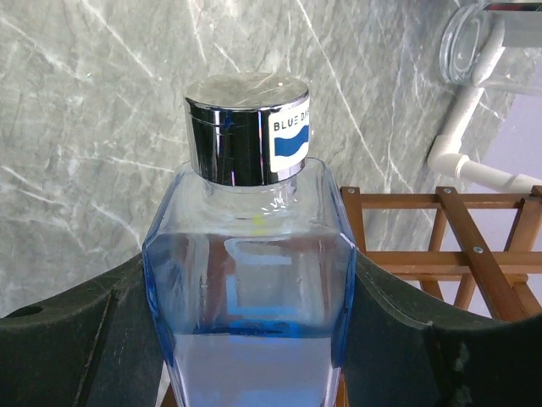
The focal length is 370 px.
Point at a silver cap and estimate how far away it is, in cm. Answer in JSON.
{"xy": [247, 108], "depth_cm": 9.2}
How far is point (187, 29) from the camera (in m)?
0.242
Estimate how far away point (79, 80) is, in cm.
21.4
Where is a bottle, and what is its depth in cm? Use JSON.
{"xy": [250, 248], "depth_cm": 9.9}
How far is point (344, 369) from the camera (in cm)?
12.0
